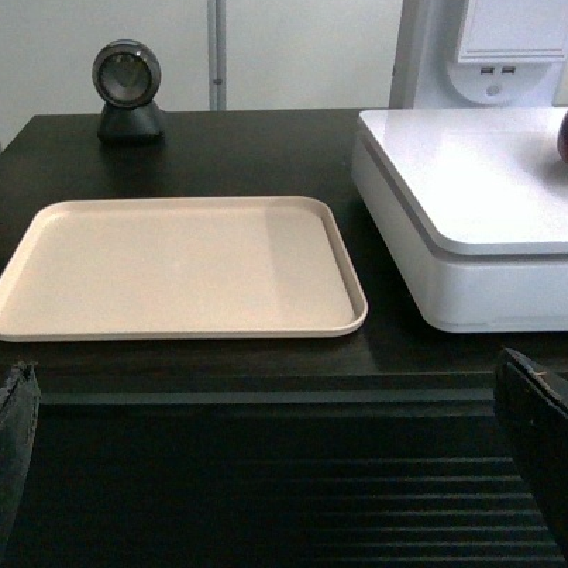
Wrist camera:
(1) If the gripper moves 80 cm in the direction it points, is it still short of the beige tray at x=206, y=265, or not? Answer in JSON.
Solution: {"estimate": false}
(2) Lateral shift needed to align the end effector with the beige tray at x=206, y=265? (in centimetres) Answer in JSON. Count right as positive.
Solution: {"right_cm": -1.1}
